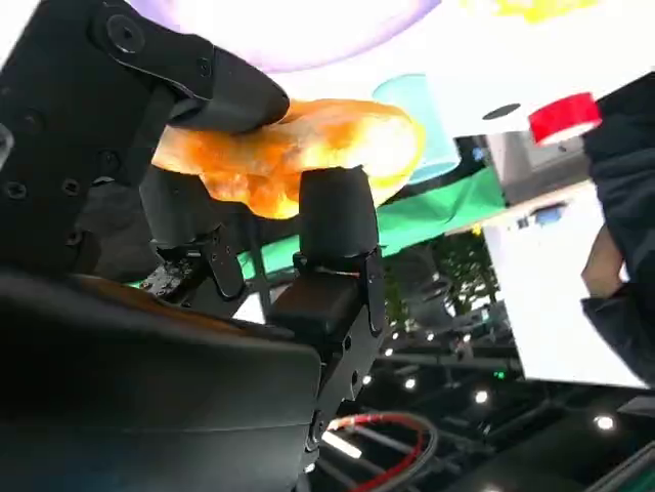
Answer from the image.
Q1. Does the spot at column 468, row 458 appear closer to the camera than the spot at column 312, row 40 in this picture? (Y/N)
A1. N.

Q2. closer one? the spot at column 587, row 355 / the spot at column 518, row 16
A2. The spot at column 518, row 16, by the look of it.

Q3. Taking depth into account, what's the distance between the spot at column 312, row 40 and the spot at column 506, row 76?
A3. My estimate is 1.0ft.

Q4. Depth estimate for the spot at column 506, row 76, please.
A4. About 1.6ft from the camera.

